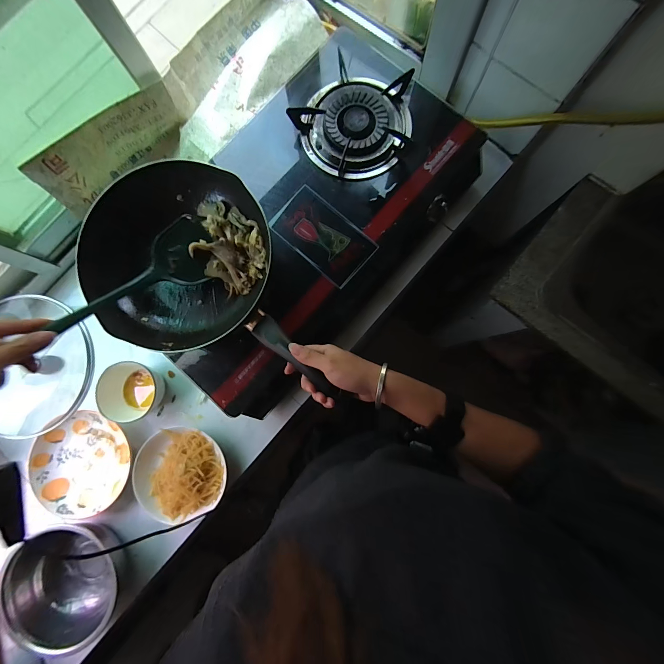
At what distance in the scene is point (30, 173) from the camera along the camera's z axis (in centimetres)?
52.9

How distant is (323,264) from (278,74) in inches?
16.92

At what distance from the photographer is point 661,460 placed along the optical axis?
73.7 cm

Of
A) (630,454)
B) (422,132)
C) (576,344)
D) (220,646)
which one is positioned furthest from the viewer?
(630,454)

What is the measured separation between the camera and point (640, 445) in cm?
81.1

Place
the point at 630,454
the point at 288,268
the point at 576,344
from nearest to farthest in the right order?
1. the point at 288,268
2. the point at 576,344
3. the point at 630,454

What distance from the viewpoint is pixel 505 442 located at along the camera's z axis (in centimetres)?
33.3

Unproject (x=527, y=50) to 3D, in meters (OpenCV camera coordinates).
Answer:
(0.323, -0.465, 0.506)

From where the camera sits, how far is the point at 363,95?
56.4cm

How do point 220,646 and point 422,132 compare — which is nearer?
point 220,646

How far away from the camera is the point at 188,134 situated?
617mm

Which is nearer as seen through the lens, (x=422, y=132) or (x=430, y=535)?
(x=430, y=535)

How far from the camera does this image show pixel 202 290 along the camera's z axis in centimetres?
50.5

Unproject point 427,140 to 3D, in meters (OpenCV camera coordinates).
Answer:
(0.228, -0.458, 0.730)

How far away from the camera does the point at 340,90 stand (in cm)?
56.8

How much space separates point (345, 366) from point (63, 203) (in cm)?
65.4

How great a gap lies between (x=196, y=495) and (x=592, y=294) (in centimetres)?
107.1

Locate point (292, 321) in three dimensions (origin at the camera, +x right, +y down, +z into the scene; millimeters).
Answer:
(-70, -19, 545)

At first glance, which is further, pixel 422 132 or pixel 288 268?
pixel 422 132

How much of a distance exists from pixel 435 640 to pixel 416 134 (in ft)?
2.869

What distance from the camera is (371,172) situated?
569 mm

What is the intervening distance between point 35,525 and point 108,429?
291mm

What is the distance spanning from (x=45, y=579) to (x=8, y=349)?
0.561 meters
